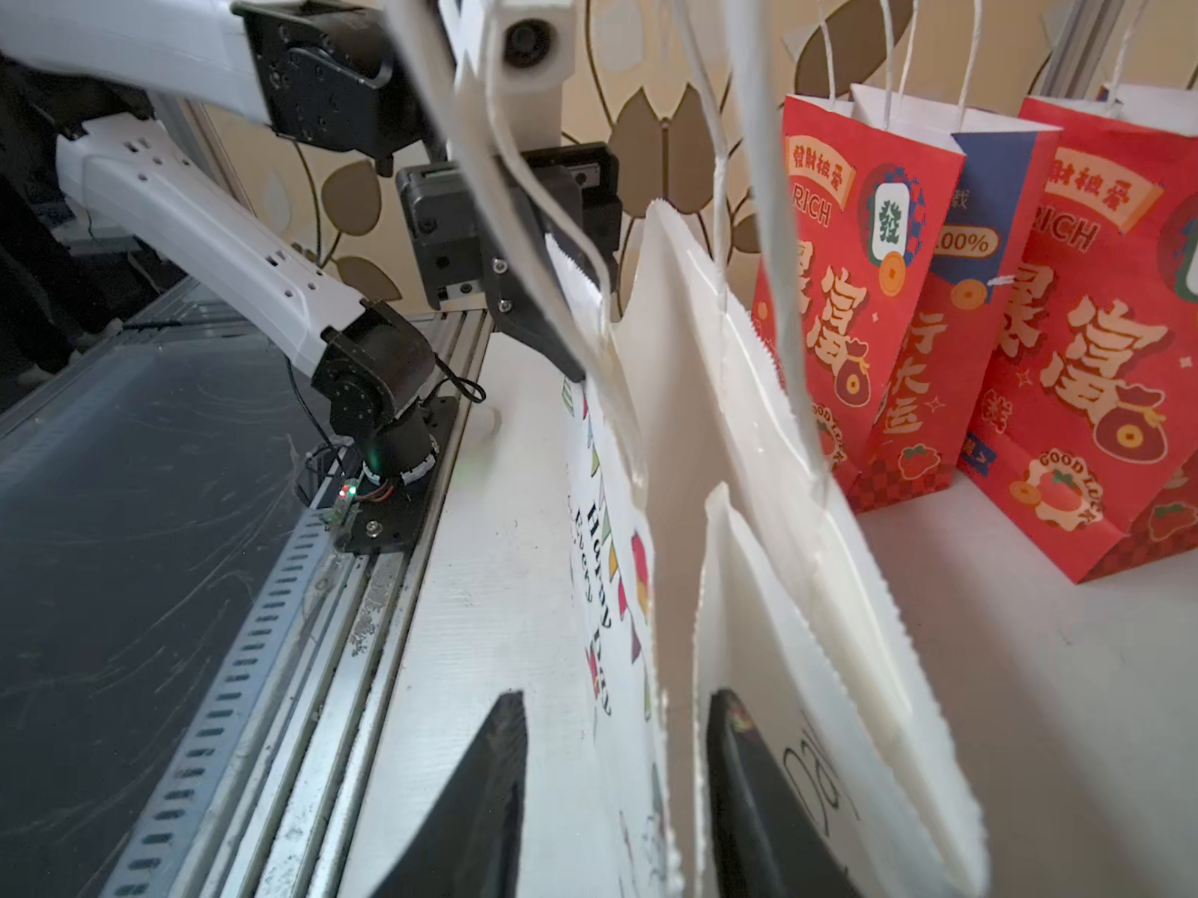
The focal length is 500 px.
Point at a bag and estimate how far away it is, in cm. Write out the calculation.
Location: (1156, 366)
Endpoints: (1117, 570), (1192, 136)
Size in the image = √((1192 - 1117)² + (570 - 136)²) = 440 px
Real size ≈ 26.0 cm
Distance from the camera = focal length × real size / size in the image = 500 × 26.0 / 440 = 29.5 cm
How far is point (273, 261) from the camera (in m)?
0.392
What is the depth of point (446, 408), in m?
0.568
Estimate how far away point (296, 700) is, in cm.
34.8
